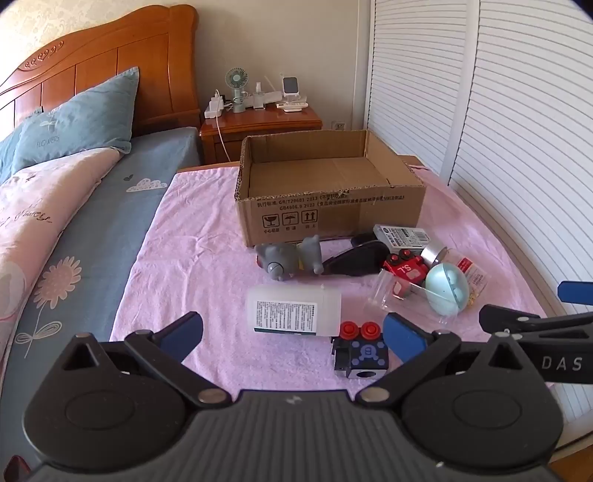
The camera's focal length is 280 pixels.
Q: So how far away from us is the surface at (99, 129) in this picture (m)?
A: 0.775
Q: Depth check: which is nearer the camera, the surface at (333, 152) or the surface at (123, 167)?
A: surface at (333, 152)
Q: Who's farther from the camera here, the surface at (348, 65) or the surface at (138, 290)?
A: surface at (348, 65)
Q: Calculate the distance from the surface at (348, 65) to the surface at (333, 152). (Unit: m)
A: 1.000
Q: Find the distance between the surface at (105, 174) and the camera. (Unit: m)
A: 0.753
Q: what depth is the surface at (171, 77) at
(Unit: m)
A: 0.923
